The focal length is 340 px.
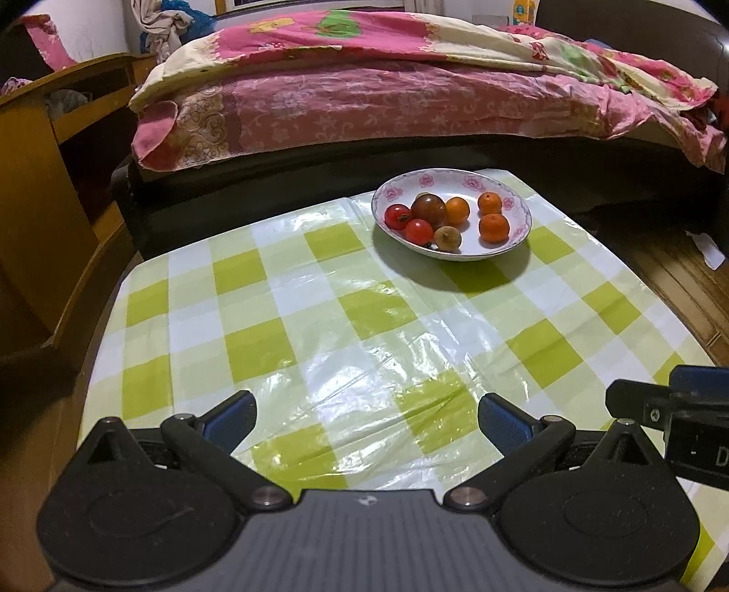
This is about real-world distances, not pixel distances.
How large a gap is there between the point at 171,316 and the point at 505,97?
546 mm

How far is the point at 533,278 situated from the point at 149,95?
0.540 metres

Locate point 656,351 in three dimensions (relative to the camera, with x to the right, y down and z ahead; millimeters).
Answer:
(294, 37, 249)

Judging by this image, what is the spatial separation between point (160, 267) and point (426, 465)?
14.45 inches

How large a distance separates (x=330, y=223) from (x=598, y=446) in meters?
0.378

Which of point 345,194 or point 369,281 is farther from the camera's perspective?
point 345,194

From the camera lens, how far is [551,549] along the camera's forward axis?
4.0 centimetres

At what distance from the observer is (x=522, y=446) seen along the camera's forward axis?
0.076 meters

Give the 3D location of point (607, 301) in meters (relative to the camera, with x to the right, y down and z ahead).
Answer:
(0.258, -0.015, 0.298)

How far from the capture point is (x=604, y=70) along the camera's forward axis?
1.763 ft

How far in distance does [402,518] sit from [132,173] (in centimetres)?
46.8

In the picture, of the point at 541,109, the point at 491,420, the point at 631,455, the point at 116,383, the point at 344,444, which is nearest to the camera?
the point at 631,455

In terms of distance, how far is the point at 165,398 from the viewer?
24.8 centimetres

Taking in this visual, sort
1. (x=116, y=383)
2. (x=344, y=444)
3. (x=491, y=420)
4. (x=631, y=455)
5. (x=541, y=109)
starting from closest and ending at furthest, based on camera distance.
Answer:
1. (x=631, y=455)
2. (x=491, y=420)
3. (x=344, y=444)
4. (x=116, y=383)
5. (x=541, y=109)

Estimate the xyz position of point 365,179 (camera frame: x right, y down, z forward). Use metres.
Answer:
(-0.002, -0.187, 0.444)

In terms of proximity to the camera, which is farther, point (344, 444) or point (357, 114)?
point (357, 114)

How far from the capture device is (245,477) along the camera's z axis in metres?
0.064

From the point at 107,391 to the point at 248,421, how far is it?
0.766ft

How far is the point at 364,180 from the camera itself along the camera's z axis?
0.443m

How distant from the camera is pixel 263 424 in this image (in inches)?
9.30

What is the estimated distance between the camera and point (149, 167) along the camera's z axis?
12.94 inches

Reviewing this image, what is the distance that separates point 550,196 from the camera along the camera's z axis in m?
0.556

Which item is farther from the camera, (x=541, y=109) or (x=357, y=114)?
(x=541, y=109)
